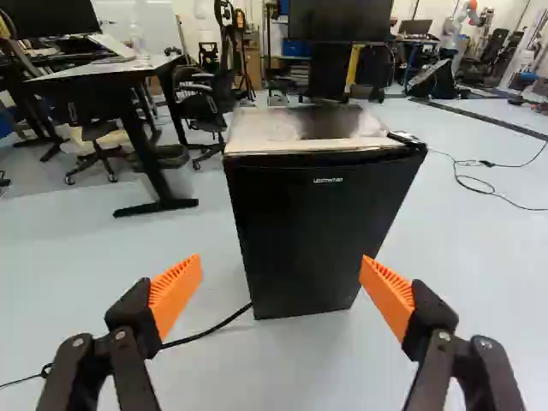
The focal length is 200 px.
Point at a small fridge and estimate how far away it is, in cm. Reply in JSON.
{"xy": [320, 175], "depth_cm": 47.3}
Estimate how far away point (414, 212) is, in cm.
151.9
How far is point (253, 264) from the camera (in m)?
0.658
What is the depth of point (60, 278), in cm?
104.7
